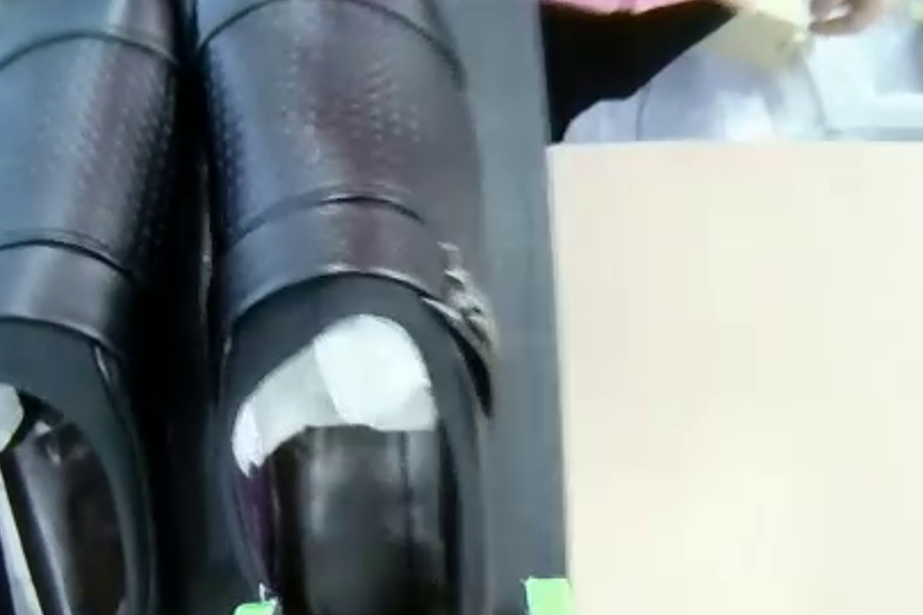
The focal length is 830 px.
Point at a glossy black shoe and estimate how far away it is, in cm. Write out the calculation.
Pixel: (342, 156)
Edge pixels: (217, 296), (477, 286)
Apparent span = sqrt((477 - 217)^2 + (296 - 286)^2) = 260 px
True span ≈ 6.4 cm
Distance = focal length * true span / apparent span = 830 * 6.4 / 260 = 20.4 cm
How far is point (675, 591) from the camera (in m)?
0.36
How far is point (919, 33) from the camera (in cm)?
138.5
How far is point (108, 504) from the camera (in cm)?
24.6
